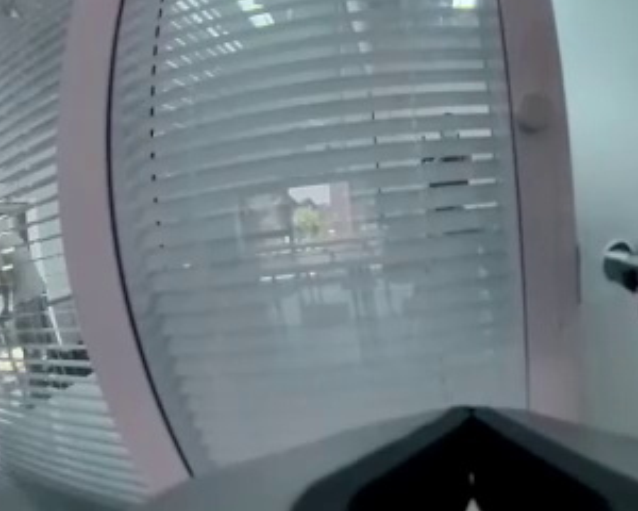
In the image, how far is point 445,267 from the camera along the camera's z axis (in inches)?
9.89

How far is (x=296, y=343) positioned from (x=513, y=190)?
234 millimetres

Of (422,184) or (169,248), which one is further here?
(169,248)

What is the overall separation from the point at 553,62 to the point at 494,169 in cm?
11.2

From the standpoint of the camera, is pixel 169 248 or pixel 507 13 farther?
pixel 169 248

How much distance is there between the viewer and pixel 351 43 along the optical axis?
24.8 centimetres

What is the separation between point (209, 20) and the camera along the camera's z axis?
0.280m

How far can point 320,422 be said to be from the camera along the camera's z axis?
0.306m

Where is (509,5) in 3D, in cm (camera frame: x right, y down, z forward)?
(14.3, -22.3, 20.0)

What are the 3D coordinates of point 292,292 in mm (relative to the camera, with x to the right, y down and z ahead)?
(-24, 32, 292)

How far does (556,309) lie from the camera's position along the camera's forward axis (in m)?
0.219

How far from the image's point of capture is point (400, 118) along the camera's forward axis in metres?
0.245

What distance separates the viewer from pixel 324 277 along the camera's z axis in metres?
0.282

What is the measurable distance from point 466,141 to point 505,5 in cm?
13.3

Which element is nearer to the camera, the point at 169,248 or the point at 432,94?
the point at 432,94

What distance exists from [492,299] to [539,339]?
0.193 ft

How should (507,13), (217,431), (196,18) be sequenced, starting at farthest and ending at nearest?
(217,431)
(196,18)
(507,13)

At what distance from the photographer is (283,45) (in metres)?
0.264

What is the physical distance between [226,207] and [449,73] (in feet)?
0.727

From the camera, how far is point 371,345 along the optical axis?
0.280 meters

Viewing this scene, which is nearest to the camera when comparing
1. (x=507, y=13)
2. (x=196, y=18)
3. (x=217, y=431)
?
(x=507, y=13)

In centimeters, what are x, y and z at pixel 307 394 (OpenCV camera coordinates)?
(-1.7, 13.1, 30.5)

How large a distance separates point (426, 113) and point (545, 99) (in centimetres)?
10.3
